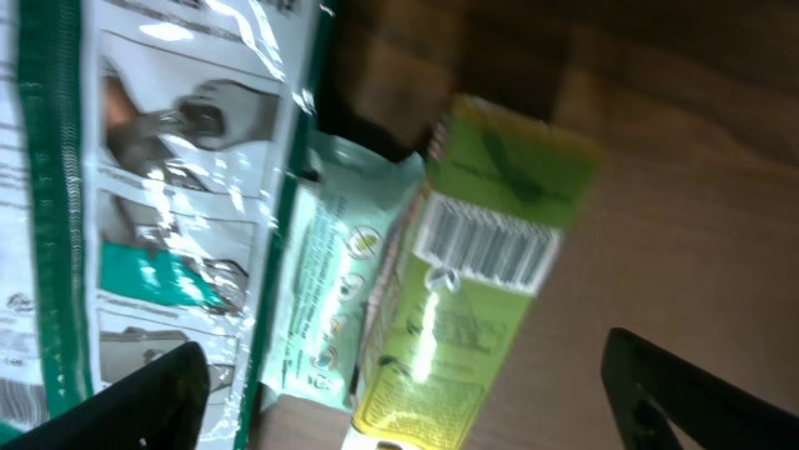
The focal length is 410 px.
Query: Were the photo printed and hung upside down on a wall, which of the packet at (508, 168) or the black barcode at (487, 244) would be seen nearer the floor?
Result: The packet.
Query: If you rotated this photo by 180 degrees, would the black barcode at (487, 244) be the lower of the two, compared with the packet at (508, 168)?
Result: No.
